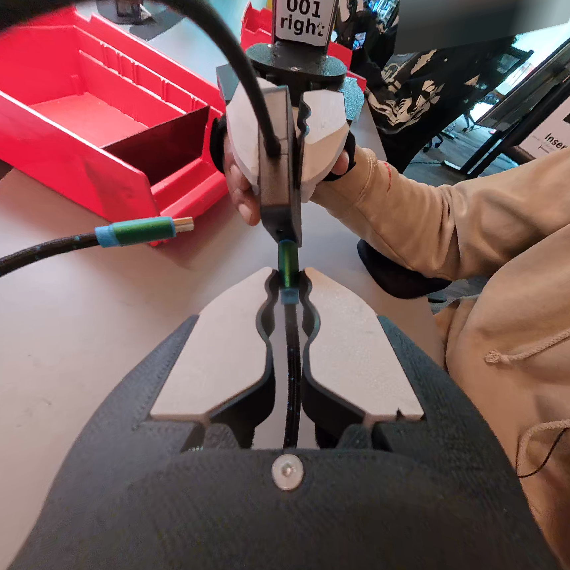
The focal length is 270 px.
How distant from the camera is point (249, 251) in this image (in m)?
0.355

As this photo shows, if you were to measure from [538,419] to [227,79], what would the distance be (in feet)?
1.376

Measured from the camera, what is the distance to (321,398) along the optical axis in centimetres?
6.9

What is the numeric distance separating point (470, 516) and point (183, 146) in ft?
1.406

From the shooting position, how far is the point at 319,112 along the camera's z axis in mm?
157

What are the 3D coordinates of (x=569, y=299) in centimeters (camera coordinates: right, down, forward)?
(28.9, 1.5, 26.6)

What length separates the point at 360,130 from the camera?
702mm

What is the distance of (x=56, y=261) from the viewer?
0.265m

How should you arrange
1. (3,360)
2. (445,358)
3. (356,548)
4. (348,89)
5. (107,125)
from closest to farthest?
(356,548), (348,89), (3,360), (445,358), (107,125)

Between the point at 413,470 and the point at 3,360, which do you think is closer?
the point at 413,470

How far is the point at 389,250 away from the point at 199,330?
1.119 feet

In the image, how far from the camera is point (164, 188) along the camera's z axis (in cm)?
35.9

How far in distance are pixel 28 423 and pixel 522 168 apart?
0.549 meters

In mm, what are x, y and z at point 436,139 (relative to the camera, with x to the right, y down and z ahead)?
(1849, -1781, 3256)

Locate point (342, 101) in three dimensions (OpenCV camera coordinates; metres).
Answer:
(0.036, -0.116, 0.170)

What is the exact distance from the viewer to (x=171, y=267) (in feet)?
0.992

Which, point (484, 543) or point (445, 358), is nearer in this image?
point (484, 543)

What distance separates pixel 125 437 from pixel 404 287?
1.308 feet

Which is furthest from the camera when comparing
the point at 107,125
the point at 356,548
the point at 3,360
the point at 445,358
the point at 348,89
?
the point at 107,125

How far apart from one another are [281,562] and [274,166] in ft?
0.372

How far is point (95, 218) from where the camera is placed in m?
0.306

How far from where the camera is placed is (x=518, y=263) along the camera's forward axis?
31.2 cm

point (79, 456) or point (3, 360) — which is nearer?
point (79, 456)
